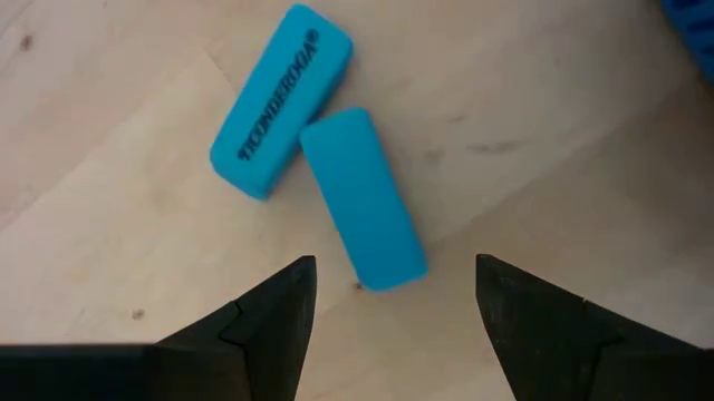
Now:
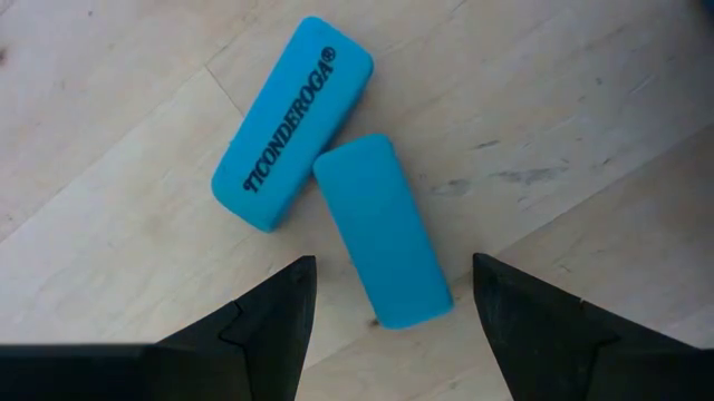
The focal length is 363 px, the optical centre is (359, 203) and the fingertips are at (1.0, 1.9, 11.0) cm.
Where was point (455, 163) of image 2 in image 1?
[428, 135]
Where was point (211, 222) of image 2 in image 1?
[210, 190]
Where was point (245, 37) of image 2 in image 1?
[242, 23]
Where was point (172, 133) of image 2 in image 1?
[177, 110]
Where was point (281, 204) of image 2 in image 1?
[272, 172]
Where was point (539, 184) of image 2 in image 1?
[505, 156]
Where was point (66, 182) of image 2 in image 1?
[80, 158]
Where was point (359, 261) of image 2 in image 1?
[342, 226]
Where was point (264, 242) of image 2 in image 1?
[256, 208]
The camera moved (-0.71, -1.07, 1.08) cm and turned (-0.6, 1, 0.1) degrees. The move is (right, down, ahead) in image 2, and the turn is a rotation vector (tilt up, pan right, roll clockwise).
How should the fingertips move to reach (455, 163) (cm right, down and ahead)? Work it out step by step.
Match in image 1: (428, 135)
Lens distortion: small
Corrected for the turn = (428, 135) rotated by (0.6, -1, -0.1) degrees = (421, 131)
Parallax in x = 421 - 455 = -34 px
Pixels from centre = 421 - 359 = 62 px
Depth = (focal length * move right - pixels from centre * move ahead) / parallax = (363 * (-0.71) - 62 * 1.08) / (-34) = (-257.73 - 66.96) / (-34) = -324.69 / (-34) = 9.5 cm
Right of the camera = (x - centre x) * depth / focal length = (455 - 359) * 9.5 / 363 = 2.5 cm
Down from the camera = (y - centre y) * depth / focal length = (163 - 203) * 9.5 / 363 = -1.0 cm
From the fingertips = (right, down, depth) - fingertips = (2.5, -1.0, 9.5) - (1.0, 1.9, 11.0) = (1.5, -2.9, -1.5) cm
Between the fingers? no
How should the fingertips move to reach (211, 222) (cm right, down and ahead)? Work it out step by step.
Match in image 1: (210, 190)
Lens distortion: small
Corrected for the turn = (210, 190) rotated by (0.6, -1, -0.1) degrees = (202, 186)
Parallax in y = 186 - 222 = -36 px
Pixels from centre = 186 - 203 = -17 px
Depth = (focal length * move down - pixels from centre * move ahead) / parallax = (363 * (-1.07) - (-17) * 1.08) / (-36) = (-388.41 - (-18.36)) / (-36) = -370.05 / (-36) = 10.3 cm
Right of the camera = (x - centre x) * depth / focal length = (211 - 359) * 10.3 / 363 = -4.2 cm
Down from the camera = (y - centre y) * depth / focal length = (222 - 203) * 10.3 / 363 = 0.5 cm
From the fingertips = (right, down, depth) - fingertips = (-4.2, 0.5, 10.3) - (1.0, 1.9, 11.0) = (-5.2, -1.4, -0.7) cm
Between the fingers? no
